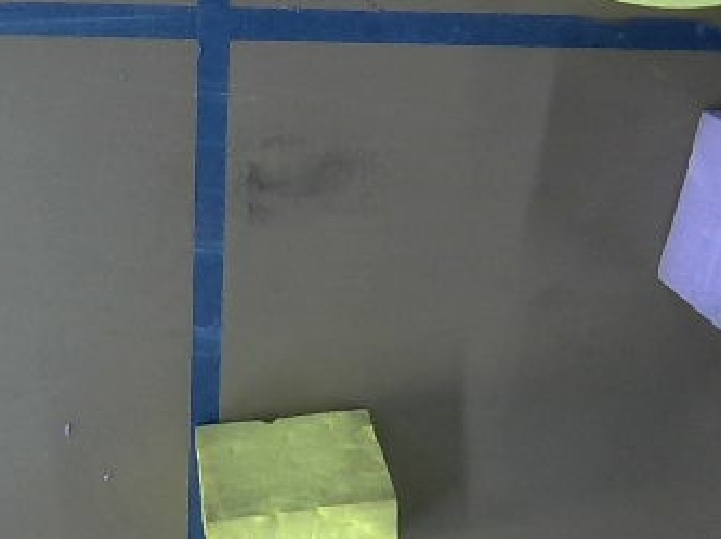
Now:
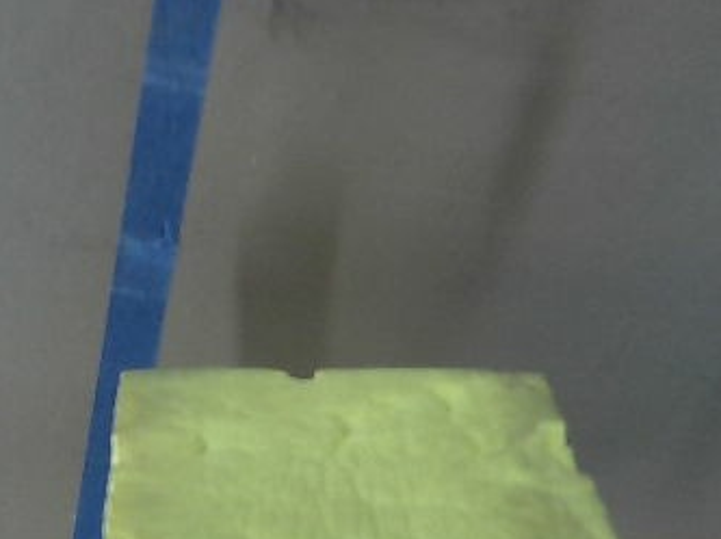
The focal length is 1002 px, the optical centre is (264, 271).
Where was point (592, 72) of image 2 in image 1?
[406, 216]
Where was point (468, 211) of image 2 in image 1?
[361, 290]
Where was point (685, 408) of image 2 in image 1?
[503, 376]
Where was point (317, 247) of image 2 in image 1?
[290, 319]
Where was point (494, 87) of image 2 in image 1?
[360, 230]
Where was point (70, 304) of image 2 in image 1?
[172, 365]
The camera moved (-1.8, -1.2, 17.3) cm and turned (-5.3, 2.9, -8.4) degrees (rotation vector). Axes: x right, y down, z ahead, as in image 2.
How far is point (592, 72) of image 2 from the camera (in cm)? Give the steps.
Same point in image 1: (406, 216)
Lens distortion: small
With the camera's turn undone = (406, 216) rotated by (5.3, -2.9, 8.4) degrees = (369, 141)
Parallax in x = 369 − 592 = -223 px
Pixels from centre = 369 − 264 = 105 px
Depth = (focal length × move right − pixels from centre × move ahead) / parallax = (1002 × (-1.8) − 105 × 17.3) / (-223) = (-1803.6 − 1816.5) / (-223) = -3620.1 / (-223) = 16.2 cm
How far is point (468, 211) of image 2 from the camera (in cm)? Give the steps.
Same point in image 1: (361, 290)
Lens distortion: small
With the camera's turn undone = (361, 290) rotated by (5.3, -2.9, 8.4) degrees = (313, 208)
Parallax in x = 313 − 468 = -155 px
Pixels from centre = 313 − 264 = 49 px
Depth = (focal length × move right − pixels from centre × move ahead) / parallax = (1002 × (-1.8) − 49 × 17.3) / (-155) = (-1803.6 − 847.7) / (-155) = -2651.3 / (-155) = 17.1 cm
